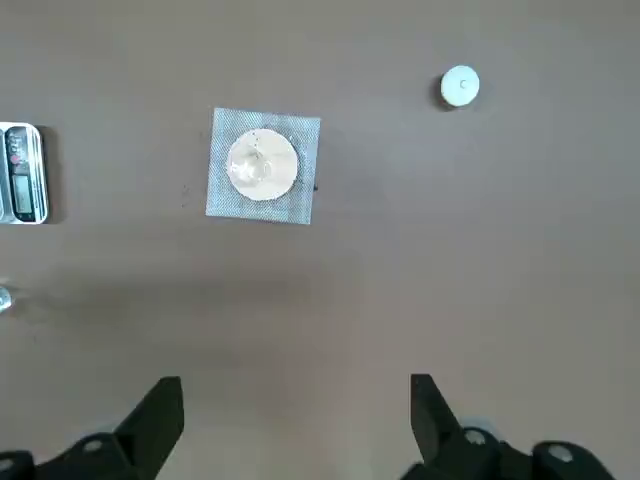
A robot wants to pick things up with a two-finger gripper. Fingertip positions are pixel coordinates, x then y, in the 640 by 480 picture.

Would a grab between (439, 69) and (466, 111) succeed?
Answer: Yes

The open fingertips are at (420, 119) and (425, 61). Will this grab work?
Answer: No

